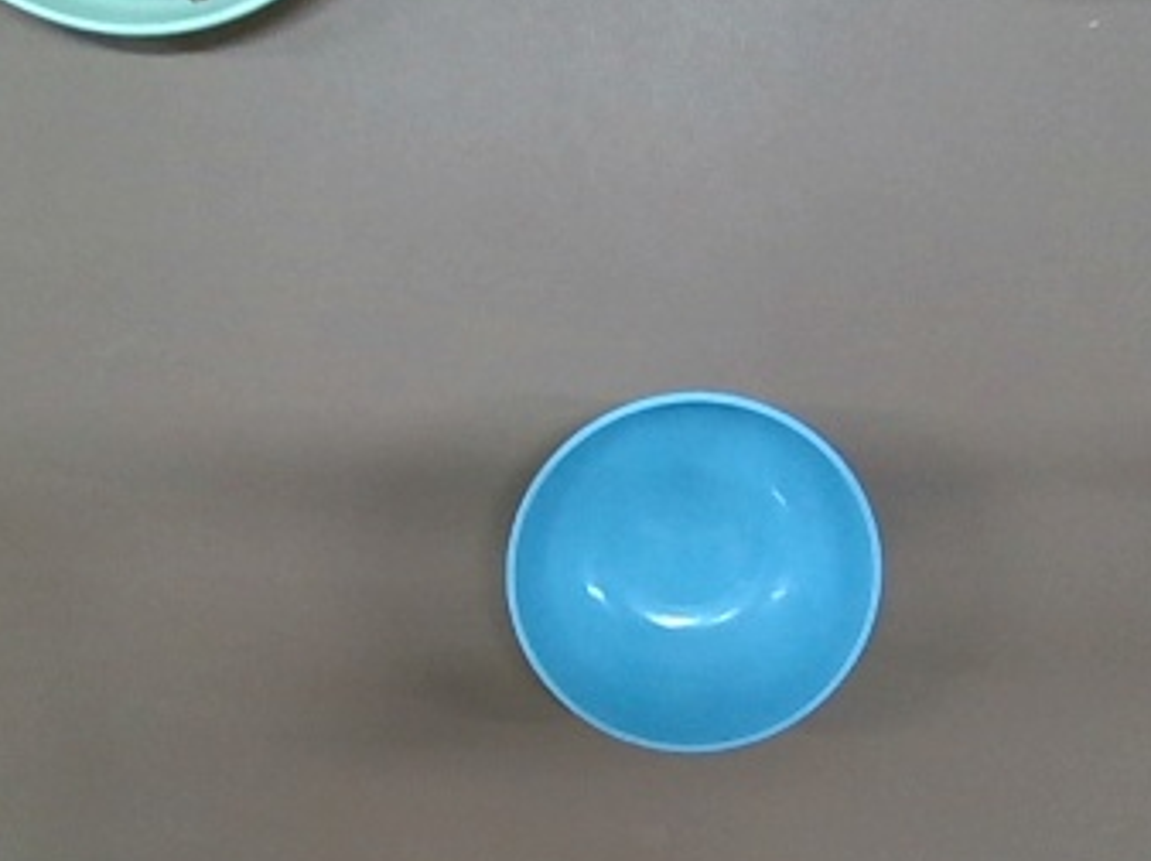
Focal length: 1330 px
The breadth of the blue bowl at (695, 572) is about 14.0 cm.
